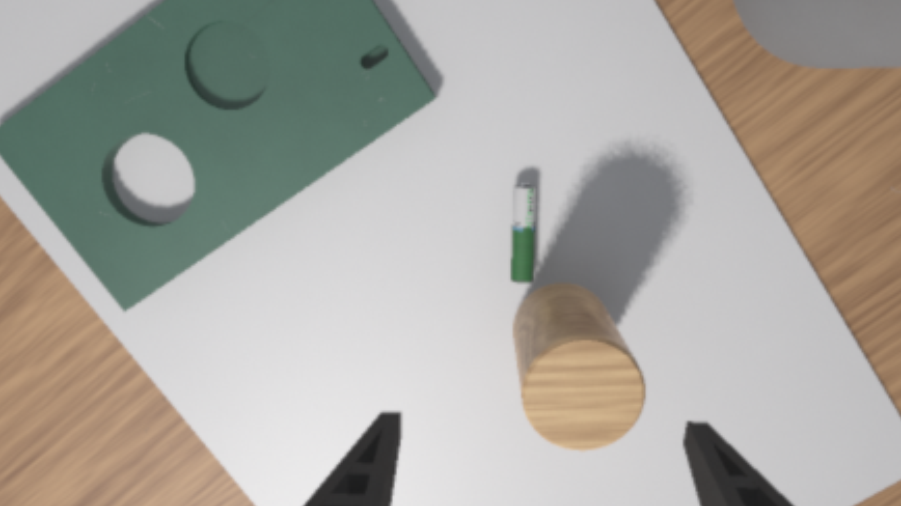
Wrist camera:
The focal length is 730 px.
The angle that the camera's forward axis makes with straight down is 13°.
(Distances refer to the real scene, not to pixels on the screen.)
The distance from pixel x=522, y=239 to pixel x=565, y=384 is 3.2 inches.
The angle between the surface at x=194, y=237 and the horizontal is 0°.
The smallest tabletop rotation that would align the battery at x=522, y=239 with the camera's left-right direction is 89°.
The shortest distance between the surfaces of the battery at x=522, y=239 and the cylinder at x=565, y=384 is 0.2 inches.
